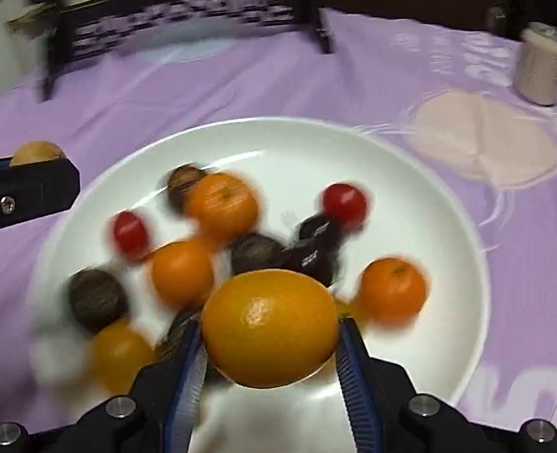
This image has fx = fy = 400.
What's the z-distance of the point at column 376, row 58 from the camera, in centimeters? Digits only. 45.6
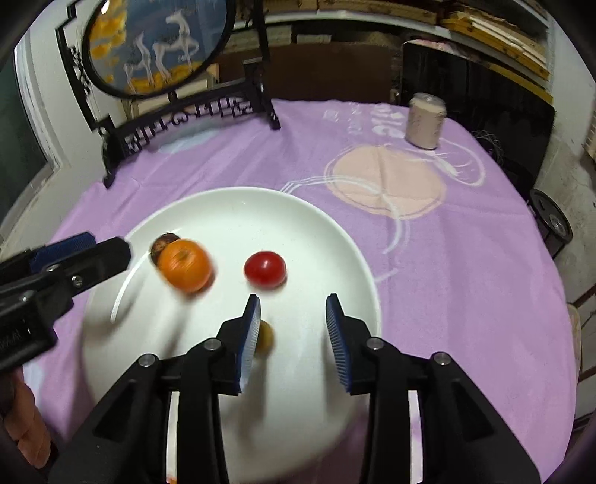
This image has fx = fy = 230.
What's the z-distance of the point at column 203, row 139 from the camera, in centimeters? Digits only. 40.6
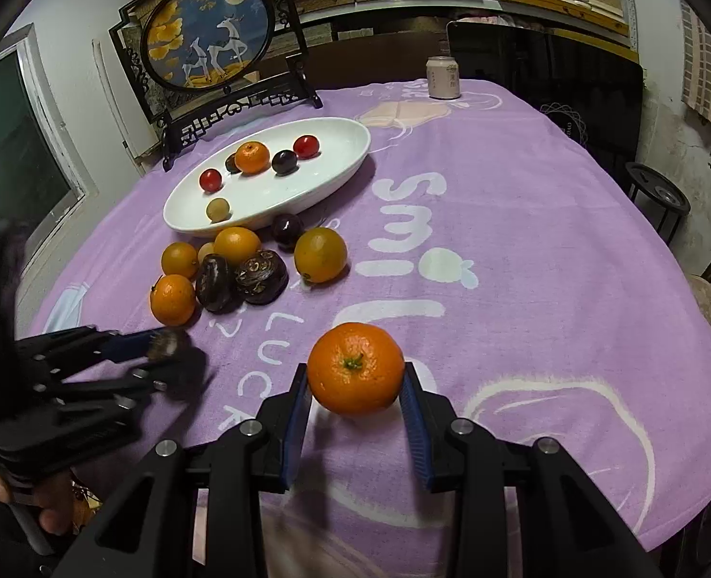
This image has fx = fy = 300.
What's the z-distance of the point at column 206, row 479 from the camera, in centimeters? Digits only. 5.9
